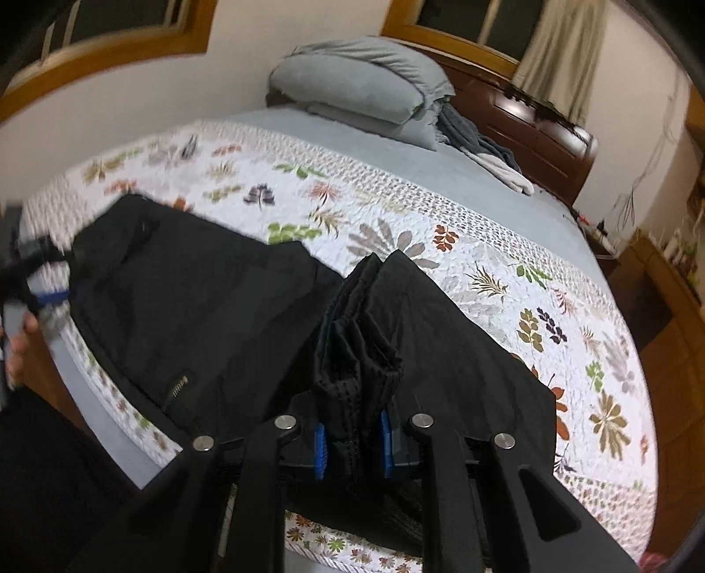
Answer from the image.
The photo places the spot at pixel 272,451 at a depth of 6.2cm.
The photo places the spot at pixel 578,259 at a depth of 80.3cm.
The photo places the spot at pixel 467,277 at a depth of 50.8cm.
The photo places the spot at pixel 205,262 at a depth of 30.0cm.
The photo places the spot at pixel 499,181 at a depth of 111.1cm.
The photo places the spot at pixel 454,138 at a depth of 125.7cm.
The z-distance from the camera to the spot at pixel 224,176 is 55.1cm.
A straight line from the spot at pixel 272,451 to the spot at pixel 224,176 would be 66.3cm long.
